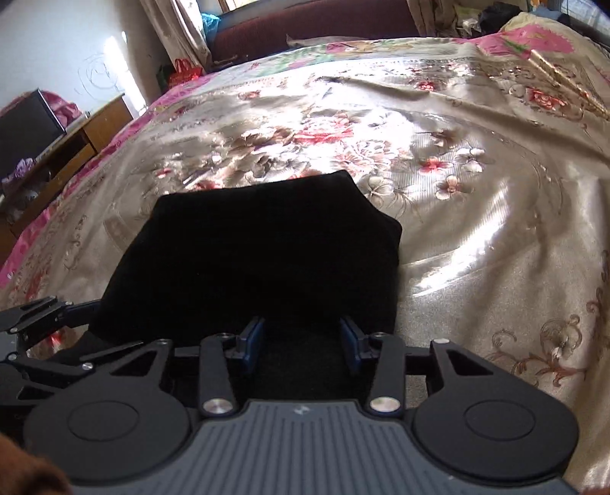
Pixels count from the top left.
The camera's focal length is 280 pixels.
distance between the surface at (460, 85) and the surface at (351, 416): 59.4cm
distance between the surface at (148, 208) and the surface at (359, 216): 30.5cm
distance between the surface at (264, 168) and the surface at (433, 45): 82.9cm
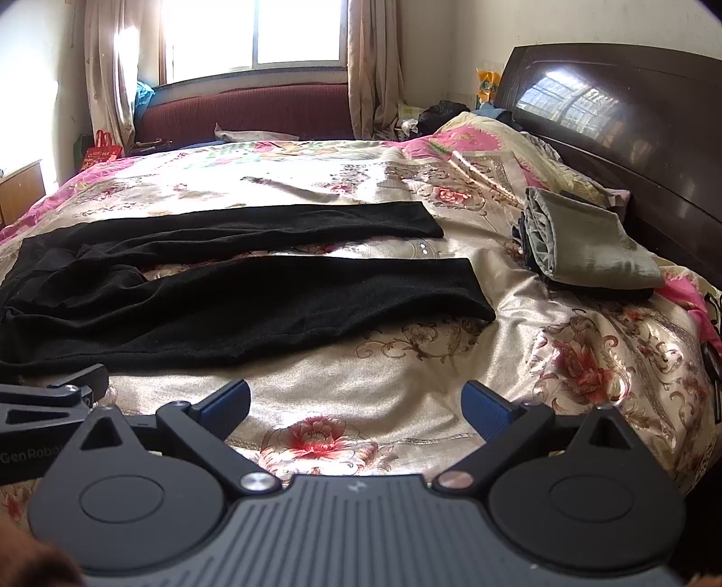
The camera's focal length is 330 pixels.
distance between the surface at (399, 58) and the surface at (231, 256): 217.6cm
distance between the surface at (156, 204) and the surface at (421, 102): 204.5cm
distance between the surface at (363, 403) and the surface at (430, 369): 7.4cm
